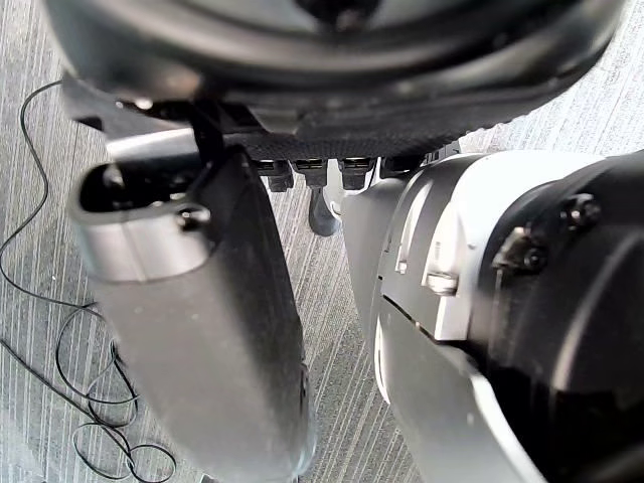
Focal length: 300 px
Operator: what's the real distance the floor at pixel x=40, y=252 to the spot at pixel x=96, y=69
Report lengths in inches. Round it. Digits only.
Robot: 32
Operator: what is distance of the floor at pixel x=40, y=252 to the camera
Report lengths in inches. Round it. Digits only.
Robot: 25
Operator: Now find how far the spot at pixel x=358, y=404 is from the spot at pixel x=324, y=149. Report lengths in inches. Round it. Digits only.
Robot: 26
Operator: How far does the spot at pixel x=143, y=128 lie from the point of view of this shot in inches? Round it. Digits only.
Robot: 2
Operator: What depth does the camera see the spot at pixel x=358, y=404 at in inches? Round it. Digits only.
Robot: 25
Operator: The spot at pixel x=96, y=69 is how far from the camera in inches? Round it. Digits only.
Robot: 2
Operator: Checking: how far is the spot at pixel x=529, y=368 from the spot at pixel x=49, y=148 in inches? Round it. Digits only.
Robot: 32
